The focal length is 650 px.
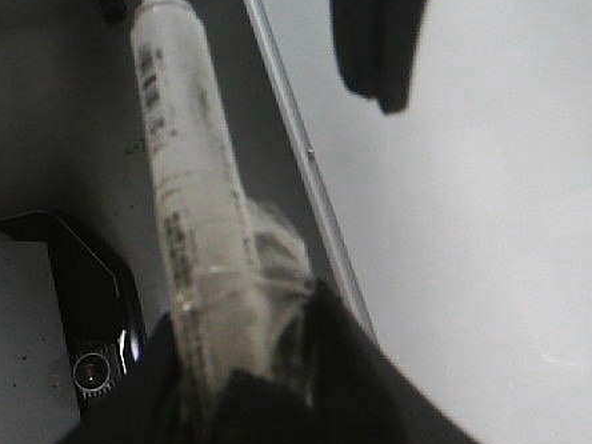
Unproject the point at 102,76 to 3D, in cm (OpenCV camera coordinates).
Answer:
(-36.5, -27.3, 120.1)

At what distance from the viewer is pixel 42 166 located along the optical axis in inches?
45.27

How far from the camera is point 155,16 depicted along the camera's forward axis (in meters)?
0.126

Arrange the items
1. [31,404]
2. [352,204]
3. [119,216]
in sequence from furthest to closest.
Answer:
[119,216] → [31,404] → [352,204]

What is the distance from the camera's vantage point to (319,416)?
0.315ft

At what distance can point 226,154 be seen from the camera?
118 mm

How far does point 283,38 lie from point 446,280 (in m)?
0.212

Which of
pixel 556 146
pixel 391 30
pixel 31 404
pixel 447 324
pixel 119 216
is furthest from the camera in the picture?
pixel 119 216

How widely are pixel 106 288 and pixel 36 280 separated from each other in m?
0.164

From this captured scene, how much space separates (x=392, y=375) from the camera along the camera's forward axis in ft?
0.295

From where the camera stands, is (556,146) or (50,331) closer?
(556,146)

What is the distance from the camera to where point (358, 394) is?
0.086 meters

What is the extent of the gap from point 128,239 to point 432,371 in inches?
32.76

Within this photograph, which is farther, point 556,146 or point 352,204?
point 352,204

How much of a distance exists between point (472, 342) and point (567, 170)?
4.22 inches

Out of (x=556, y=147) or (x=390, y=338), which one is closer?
(x=556, y=147)

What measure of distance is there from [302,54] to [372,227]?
0.135m

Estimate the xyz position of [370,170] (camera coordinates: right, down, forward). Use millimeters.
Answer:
(47, -33, 422)

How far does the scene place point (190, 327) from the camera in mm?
102

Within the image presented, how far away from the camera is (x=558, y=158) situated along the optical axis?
0.325 meters

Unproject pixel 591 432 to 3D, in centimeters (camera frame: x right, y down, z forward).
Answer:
(13.6, 9.7, 32.4)

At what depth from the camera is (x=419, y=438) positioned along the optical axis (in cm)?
7.6
